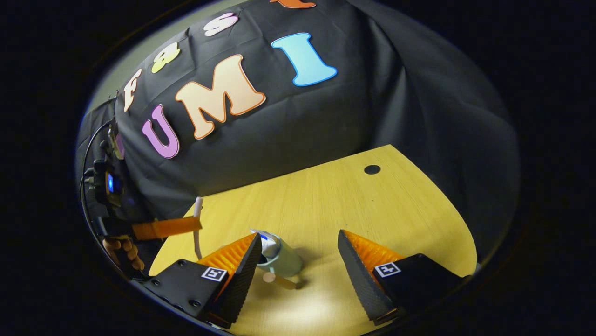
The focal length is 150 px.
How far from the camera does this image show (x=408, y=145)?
1.793ft

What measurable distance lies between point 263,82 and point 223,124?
0.245m

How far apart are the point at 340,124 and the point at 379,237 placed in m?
0.451

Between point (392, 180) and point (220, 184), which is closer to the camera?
point (392, 180)

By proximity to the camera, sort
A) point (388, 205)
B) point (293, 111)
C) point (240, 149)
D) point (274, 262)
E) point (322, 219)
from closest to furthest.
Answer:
point (274, 262)
point (388, 205)
point (322, 219)
point (293, 111)
point (240, 149)

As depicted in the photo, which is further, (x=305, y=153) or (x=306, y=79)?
(x=305, y=153)

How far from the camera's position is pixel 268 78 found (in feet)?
1.440

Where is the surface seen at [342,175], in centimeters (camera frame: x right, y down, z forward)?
(14.8, 1.2, 48.6)

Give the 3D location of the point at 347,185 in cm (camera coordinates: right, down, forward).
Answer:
(14.6, 4.4, 43.0)

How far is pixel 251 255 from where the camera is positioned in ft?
0.337

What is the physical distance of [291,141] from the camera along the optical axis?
1.847 ft

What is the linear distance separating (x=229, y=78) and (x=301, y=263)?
69.9 cm

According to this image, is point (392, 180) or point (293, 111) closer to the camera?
point (392, 180)

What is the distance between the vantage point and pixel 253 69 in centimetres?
41.5

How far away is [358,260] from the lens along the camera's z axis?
83mm

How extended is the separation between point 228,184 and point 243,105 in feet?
1.413

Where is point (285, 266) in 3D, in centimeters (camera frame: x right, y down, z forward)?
(-2.1, 18.0, 20.4)

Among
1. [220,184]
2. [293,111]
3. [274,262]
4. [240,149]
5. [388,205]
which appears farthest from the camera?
[220,184]

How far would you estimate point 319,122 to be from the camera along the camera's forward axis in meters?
0.522

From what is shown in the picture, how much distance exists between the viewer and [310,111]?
1.640 feet

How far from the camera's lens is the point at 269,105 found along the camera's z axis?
492 mm

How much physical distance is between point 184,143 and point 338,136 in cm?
68.9

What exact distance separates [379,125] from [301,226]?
52.6 cm
